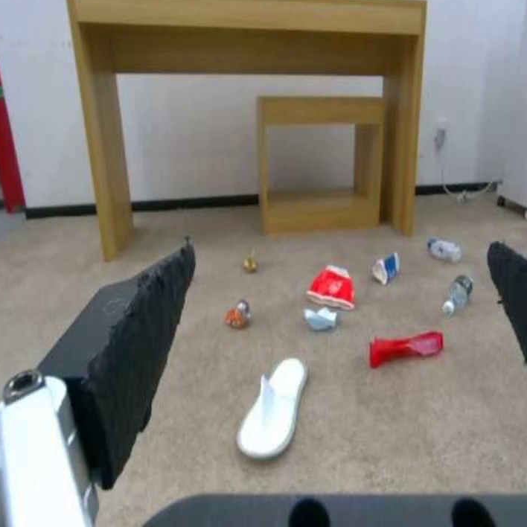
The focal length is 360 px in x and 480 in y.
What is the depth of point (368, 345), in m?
0.99
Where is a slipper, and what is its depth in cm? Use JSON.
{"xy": [275, 409], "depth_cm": 73.7}
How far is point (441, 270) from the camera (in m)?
1.39
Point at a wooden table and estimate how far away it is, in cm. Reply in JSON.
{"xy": [246, 52], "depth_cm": 168.1}
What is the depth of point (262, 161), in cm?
165.0
